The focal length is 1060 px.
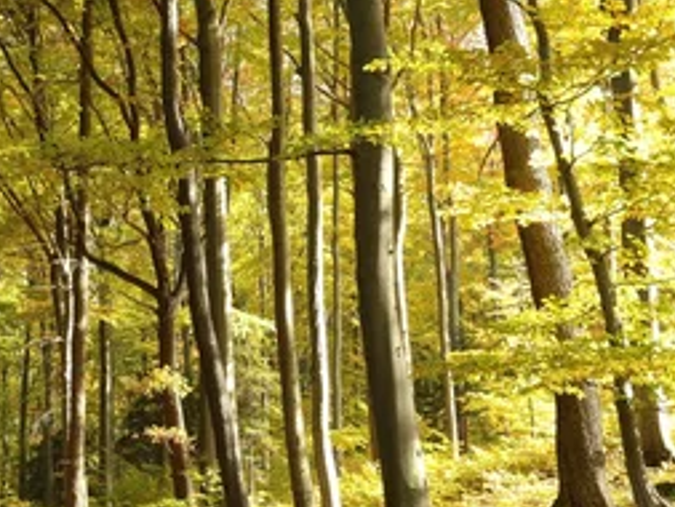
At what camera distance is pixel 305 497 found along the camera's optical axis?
47.3 feet

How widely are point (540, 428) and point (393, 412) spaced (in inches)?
332

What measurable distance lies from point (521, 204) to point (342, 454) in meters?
18.5

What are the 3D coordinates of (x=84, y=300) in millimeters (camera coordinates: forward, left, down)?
(20292, 4930, 908)

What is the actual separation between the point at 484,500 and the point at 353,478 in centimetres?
498

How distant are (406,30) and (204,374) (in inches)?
365

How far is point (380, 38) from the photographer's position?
10.9 meters

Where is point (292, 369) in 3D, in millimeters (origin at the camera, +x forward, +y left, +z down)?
(14769, 644, 1618)

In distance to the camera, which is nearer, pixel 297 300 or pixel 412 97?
pixel 412 97

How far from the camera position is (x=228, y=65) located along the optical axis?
20611 mm

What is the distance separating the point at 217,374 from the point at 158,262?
5.96 meters

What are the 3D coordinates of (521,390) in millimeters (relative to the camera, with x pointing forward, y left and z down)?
(7986, -1362, 1022)

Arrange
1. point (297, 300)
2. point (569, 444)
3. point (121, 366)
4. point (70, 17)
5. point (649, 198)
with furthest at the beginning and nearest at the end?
point (121, 366)
point (297, 300)
point (70, 17)
point (569, 444)
point (649, 198)

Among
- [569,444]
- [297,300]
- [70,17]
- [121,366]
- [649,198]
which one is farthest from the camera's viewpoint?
[121,366]

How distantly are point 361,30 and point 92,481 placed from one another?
27962mm

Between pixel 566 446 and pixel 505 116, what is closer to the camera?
pixel 505 116

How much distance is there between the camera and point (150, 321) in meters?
26.9

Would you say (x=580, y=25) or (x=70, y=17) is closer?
(x=580, y=25)

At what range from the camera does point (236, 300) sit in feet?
108

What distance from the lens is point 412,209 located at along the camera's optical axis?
30.6 m

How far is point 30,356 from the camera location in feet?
124

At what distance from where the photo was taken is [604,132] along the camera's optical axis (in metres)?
8.46

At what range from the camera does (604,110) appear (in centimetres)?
836
